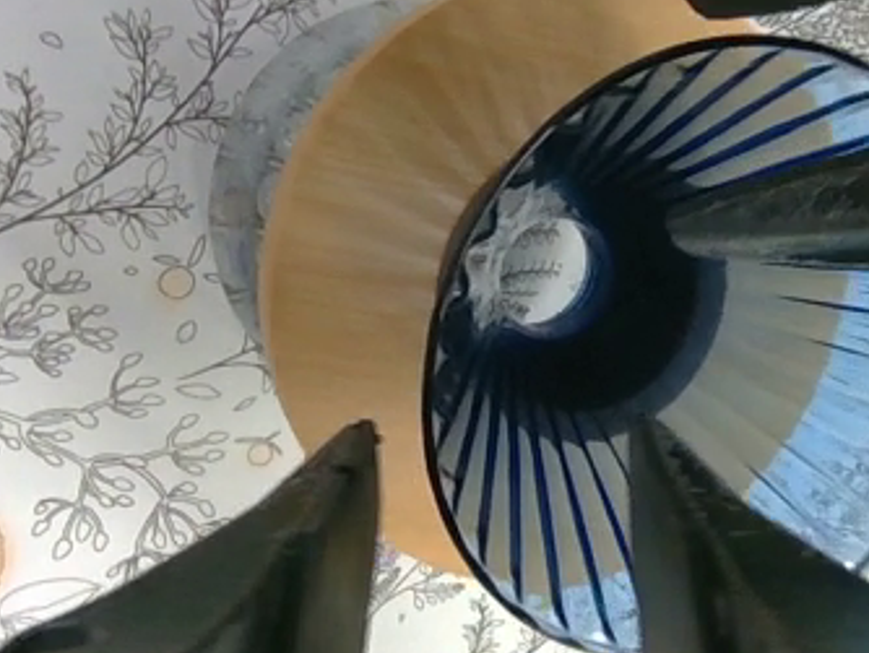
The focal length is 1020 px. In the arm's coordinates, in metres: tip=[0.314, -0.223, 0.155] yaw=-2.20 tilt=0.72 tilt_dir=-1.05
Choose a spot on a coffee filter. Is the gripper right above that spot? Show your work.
Coffee filter: pixel (839, 378)
Going straight down, the gripper lands at: (429, 379)
Error right in the picture ≈ 0.073 m
Error up in the picture ≈ -0.002 m
Picture right, in the arm's axes = (cos(yaw), sin(yaw)) = (cos(-2.20), sin(-2.20)) = (-0.589, -0.808)
Picture up, in the arm's axes = (-sin(yaw), cos(yaw)) = (0.808, -0.589)
Move = error right · picture right + error up · picture up = 0.073 · (-0.589, -0.808) + (-0.002) · (0.808, -0.589) = (-0.045, -0.058) m
Target = tip + move = (0.314, -0.223) + (-0.045, -0.058) = (0.269, -0.281) m
Length of the move = √((-0.045)² + (-0.058)²) = 0.073 m
Lined up (within 0.02 m)? 0.073 ≥ 0.02, so no
